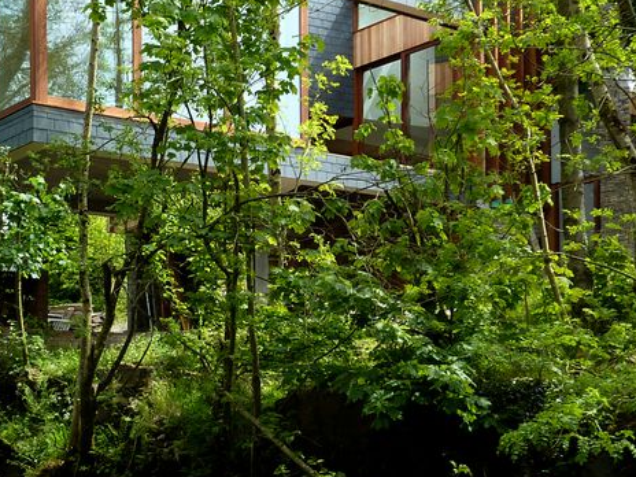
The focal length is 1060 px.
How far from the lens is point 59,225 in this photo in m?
13.0

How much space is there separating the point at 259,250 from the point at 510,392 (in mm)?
2355

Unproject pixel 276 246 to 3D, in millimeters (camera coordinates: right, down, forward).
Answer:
(-347, 61, 8749)

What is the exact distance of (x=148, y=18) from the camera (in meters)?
8.46

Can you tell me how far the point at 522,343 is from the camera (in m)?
7.69

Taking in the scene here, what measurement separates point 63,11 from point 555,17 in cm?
742

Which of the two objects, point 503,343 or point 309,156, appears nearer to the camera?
point 503,343

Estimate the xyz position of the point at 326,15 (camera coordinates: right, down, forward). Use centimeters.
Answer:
(15, -385, 1840)

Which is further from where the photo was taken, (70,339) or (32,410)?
(70,339)

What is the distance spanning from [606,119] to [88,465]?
19.9 feet

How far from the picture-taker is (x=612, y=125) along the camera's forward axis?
844cm

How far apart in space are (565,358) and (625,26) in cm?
260

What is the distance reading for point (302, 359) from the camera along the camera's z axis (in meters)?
8.55

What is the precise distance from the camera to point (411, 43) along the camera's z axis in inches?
672

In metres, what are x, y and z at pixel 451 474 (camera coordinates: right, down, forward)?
(0.97, 1.74, 7.99)

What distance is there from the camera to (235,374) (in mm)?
9315

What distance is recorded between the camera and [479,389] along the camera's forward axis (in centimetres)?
775

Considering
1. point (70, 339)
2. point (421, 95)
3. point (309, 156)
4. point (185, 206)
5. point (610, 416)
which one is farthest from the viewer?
point (421, 95)

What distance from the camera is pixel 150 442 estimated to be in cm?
1027

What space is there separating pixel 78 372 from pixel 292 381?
10.4 feet

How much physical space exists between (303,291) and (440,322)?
1026mm

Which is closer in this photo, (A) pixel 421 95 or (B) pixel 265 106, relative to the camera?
(B) pixel 265 106

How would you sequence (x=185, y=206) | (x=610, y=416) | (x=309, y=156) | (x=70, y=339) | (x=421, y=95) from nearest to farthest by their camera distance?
(x=610, y=416)
(x=185, y=206)
(x=309, y=156)
(x=70, y=339)
(x=421, y=95)
